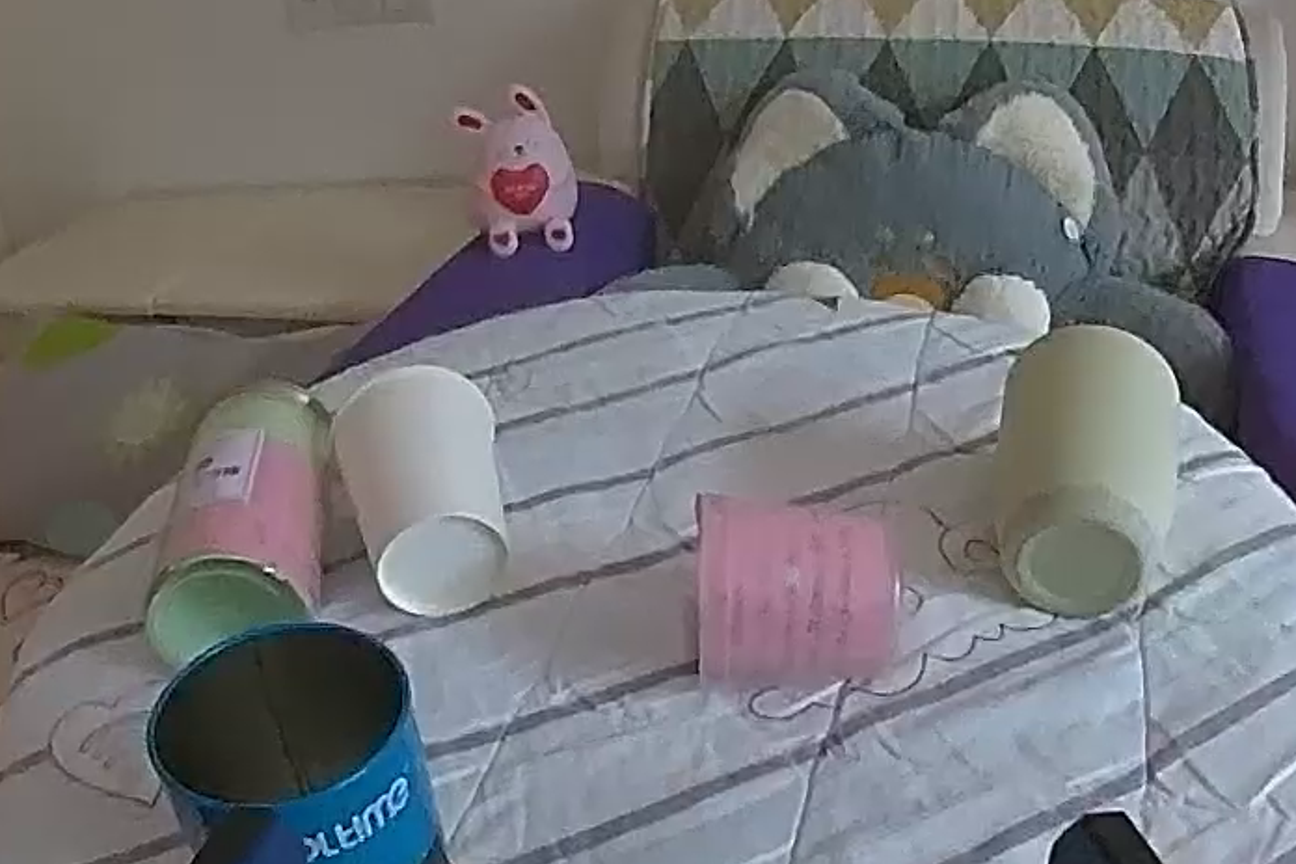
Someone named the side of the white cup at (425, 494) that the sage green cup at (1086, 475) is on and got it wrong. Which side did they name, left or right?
left
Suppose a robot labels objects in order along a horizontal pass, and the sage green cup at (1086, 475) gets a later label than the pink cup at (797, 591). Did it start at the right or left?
left
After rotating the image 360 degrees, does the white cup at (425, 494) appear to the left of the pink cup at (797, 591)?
yes
